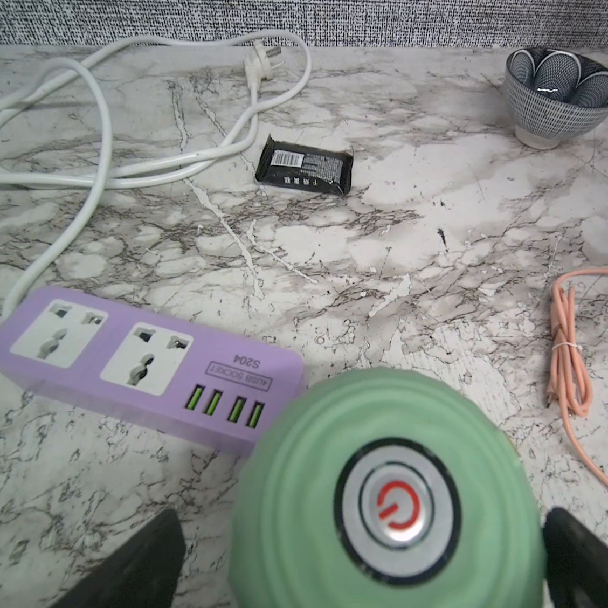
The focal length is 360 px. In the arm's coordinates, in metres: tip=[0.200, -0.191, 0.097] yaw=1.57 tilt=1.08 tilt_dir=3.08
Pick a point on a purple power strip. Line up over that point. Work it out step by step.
Purple power strip: at (183, 378)
Going straight down, the gripper lands at: (355, 525)
Gap right in the image ~ -0.077 m
Gap up in the image ~ 0.066 m
Image right, in the arm's axes = (cos(yaw), sin(yaw)) = (cos(1.57), sin(1.57)) = (0.001, 1.000)
Image up, in the arm's axes = (-sin(yaw), cos(yaw)) = (-1.000, 0.001)
Move = gap right * image right + gap up * image up = -0.077 * (0.001, 1.000) + 0.066 * (-1.000, 0.001) = (-0.066, -0.077) m
Goal = tip + move = (0.200, -0.191) + (-0.066, -0.077) = (0.134, -0.268) m
Distance to move = sqrt((-0.066)**2 + (-0.077)**2) = 0.101 m
Lined up before the move (within 0.02 m)? 0.101 >= 0.02, so no
